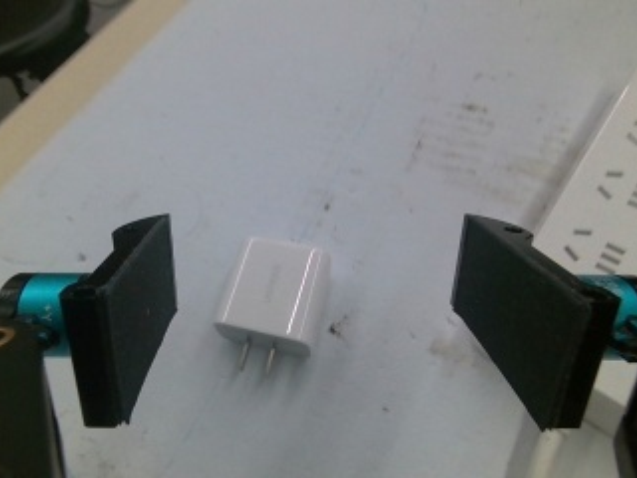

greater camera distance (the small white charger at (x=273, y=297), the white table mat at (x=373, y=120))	the white table mat
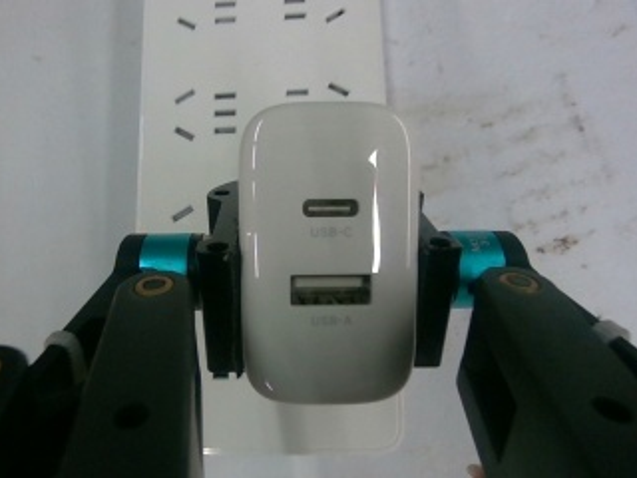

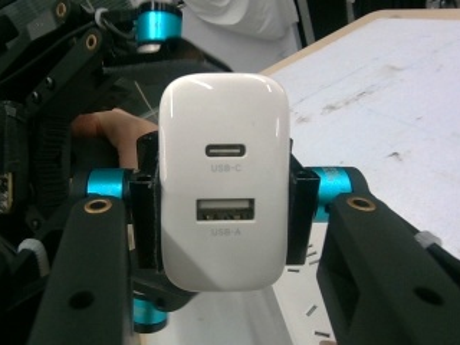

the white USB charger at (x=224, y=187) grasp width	3.5 centimeters
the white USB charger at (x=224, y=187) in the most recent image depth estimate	8.7 centimeters
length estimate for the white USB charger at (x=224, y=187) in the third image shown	6.1 centimeters
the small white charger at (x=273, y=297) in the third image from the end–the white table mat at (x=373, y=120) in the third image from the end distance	15.4 centimeters
